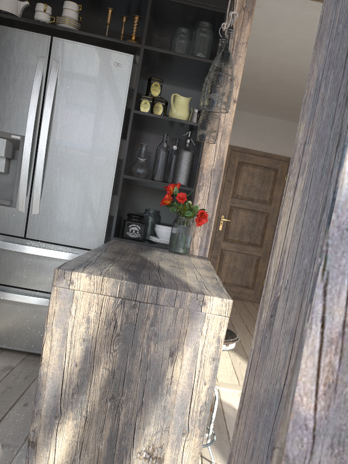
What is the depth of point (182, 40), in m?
3.218
